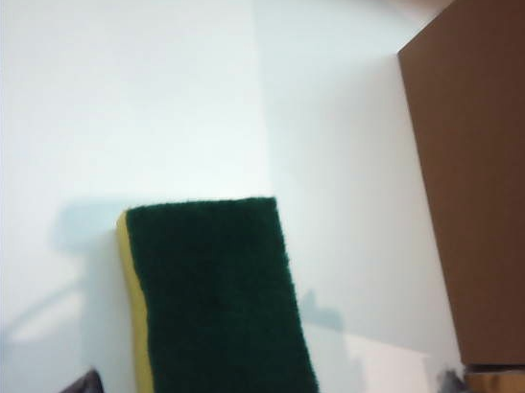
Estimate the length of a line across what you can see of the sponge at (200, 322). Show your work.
Real span ≈ 6.8 cm
Edges: (135, 331), (297, 310)
Span in pixels = √((297 - 135)² + (331 - 310)²) = 163 px
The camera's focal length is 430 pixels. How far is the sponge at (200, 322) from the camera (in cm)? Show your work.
Depth = focal length · real span / span in pixels = 430 · 6.8 / 163 = 17.9 cm
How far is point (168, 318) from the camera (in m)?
0.168
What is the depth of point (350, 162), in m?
0.282
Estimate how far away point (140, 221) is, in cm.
17.3
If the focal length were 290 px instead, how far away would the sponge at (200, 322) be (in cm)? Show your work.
Depth = focal length · real span / span in pixels = 290 · 6.8 / 163 = 12.1 cm
